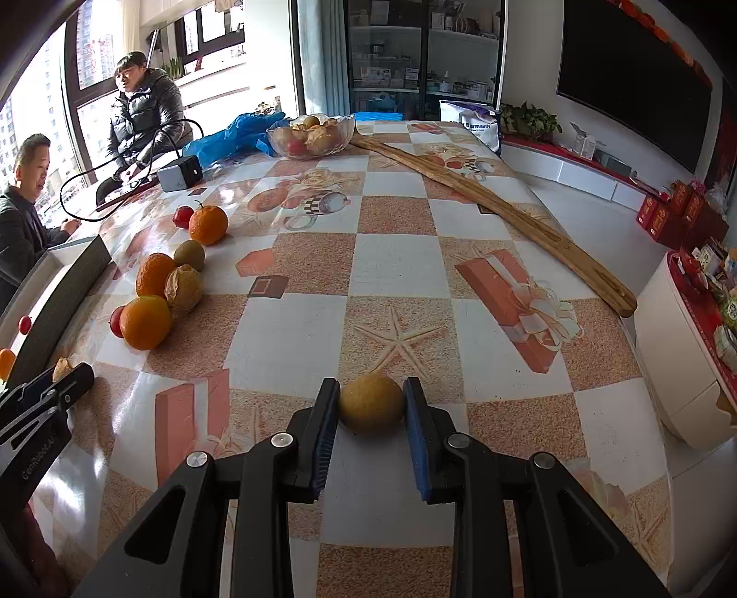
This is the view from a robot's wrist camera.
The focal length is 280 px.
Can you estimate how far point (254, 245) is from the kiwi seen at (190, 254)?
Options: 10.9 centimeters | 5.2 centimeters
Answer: 5.2 centimeters
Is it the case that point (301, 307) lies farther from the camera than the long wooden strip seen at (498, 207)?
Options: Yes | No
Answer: No
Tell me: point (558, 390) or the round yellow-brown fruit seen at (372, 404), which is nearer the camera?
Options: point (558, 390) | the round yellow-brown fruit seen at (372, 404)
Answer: the round yellow-brown fruit seen at (372, 404)
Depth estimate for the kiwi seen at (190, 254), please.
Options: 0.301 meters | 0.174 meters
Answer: 0.174 meters
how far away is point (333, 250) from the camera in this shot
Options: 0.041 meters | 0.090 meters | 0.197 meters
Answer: 0.197 meters
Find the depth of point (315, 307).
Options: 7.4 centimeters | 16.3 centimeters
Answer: 16.3 centimeters
